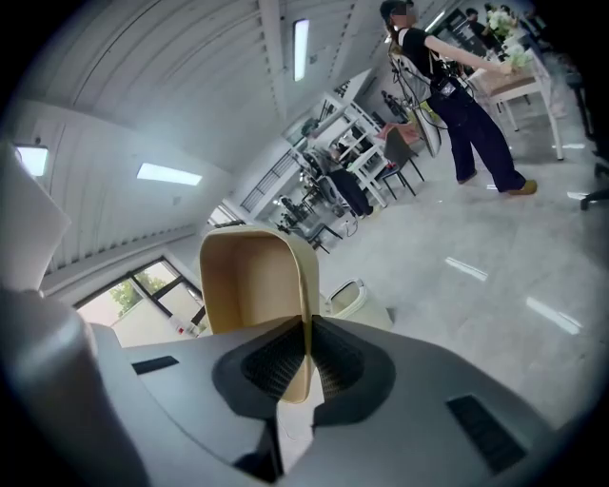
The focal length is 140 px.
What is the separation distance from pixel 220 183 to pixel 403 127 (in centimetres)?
388.6

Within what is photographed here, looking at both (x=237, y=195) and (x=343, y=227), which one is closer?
(x=343, y=227)

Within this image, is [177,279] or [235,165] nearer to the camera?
[177,279]

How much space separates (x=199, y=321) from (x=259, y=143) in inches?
161.99

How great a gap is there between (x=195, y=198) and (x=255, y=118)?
6.751ft

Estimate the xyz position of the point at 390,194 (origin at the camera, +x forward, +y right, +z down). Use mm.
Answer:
(1997, 1277, -799)

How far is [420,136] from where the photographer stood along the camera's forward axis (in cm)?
192.8

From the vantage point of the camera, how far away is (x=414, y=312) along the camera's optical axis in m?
0.70

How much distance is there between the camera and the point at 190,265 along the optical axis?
8.267ft

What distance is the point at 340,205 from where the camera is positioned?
10.979ft

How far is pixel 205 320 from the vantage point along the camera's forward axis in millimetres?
2203

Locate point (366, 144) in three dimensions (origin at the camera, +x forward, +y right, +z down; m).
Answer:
(3.248, 1.567, -2.738)

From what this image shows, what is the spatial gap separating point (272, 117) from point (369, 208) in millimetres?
2990

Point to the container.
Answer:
(249, 282)

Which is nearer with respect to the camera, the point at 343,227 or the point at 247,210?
the point at 343,227

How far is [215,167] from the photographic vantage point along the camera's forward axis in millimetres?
2288

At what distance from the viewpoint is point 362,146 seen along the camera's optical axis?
335.2 cm

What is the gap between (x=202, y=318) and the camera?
2.18 m
